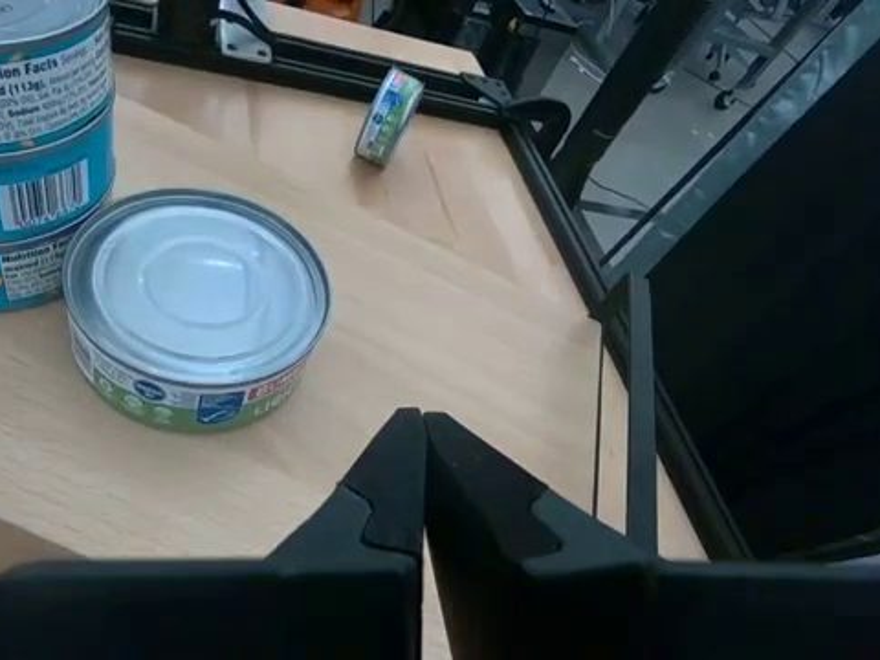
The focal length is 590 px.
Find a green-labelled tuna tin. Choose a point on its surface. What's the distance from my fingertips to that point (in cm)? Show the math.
Where the fingertips would meet: pixel (426, 436), depth: about 10.9 cm
Green-labelled tuna tin: pixel (195, 281), depth: about 19.4 cm
Forward = object depth - fingertip depth = 19.4 - 10.9 = 8.5 cm
Right of the fingertips: about -6.8 cm
Down from the fingertips: about -3.6 cm
Straight-line distance = sqrt(forward^2 + right^2 + down^2) = sqrt(8.5^2 + (-6.8)^2 + (-3.6)^2) = 11.5 cm
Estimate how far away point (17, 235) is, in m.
0.177
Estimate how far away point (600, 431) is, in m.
0.250
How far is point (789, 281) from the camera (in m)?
1.196
